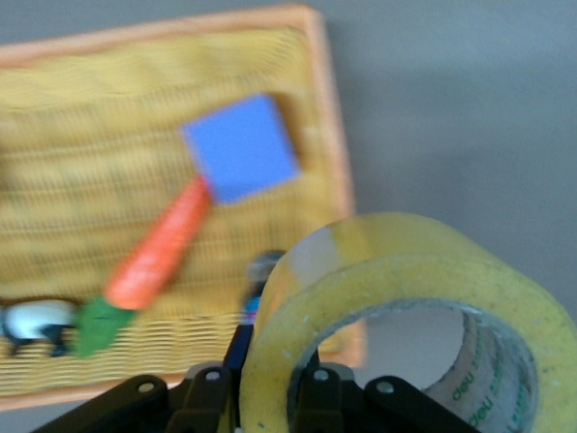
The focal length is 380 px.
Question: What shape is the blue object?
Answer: The blue object looks roughly square.

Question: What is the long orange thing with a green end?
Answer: A toy carrot

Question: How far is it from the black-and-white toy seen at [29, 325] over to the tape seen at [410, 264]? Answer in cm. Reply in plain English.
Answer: About 36.4 centimeters, straight-line.

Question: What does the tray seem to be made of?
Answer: Woven wicker or rattan

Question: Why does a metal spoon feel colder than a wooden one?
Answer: Metal conducts heat away from your hand faster than wood does.

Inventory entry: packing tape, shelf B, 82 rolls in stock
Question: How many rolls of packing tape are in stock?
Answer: There are 82 rolls of packing tape in stock.

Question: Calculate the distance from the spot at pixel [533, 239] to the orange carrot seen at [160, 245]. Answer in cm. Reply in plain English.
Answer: About 35.0 centimeters, straight-line.

